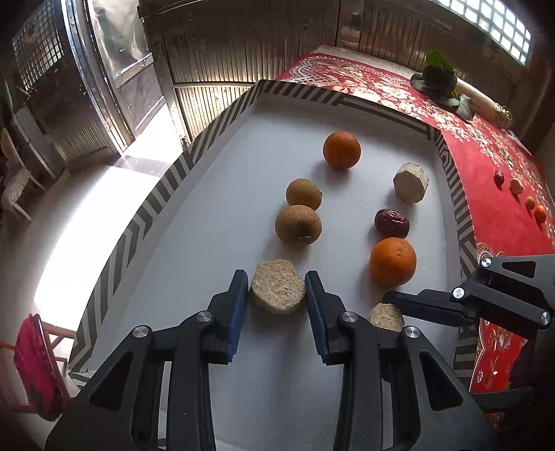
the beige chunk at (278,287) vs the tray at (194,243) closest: beige chunk
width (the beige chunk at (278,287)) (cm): 2.9
